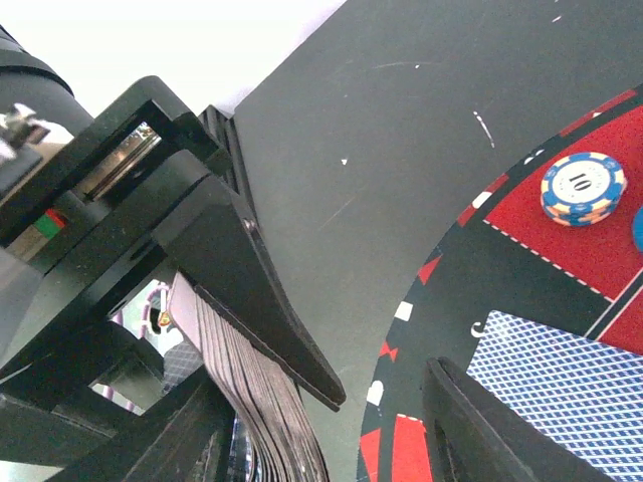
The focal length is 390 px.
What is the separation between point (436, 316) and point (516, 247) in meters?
0.07

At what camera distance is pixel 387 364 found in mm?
266

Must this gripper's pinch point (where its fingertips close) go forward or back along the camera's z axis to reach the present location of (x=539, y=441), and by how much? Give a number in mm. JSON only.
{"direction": "back", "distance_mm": 40}

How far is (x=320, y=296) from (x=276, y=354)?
0.725 ft

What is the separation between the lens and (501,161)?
277 mm

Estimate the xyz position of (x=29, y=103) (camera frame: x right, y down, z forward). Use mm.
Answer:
(-75, -36, 101)

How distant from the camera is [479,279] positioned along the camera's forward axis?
0.824 ft

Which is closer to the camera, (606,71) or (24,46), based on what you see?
(606,71)

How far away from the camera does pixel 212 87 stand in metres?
0.60

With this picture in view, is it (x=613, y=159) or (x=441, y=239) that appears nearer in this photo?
(x=613, y=159)

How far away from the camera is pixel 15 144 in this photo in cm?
8.8

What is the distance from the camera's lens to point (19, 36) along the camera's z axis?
1.609 ft

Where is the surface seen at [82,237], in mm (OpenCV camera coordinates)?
(-54, -1, 89)

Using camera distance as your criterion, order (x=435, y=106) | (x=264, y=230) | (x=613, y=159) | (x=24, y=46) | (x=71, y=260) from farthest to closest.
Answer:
(x=24, y=46) > (x=264, y=230) > (x=435, y=106) > (x=613, y=159) > (x=71, y=260)

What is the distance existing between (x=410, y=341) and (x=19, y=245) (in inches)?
8.92

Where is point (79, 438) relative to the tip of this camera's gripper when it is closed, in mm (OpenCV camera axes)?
(-62, 16, 1)

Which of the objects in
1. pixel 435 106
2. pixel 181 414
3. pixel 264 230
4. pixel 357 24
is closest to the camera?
pixel 181 414

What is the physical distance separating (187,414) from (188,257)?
3.8 centimetres

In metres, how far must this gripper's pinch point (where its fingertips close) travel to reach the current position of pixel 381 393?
0.18

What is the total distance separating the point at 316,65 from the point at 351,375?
0.37m

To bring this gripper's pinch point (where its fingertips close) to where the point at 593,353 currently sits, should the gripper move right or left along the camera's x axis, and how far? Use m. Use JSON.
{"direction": "right", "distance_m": 0.137}

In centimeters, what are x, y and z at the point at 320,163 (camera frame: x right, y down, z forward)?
(0.4, -8.0, 40.0)

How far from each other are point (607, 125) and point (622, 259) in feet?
0.29

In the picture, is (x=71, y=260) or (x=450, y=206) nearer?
(x=71, y=260)

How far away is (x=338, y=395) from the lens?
0.12 m

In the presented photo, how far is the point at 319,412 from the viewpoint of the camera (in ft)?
0.93

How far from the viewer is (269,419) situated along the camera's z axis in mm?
82
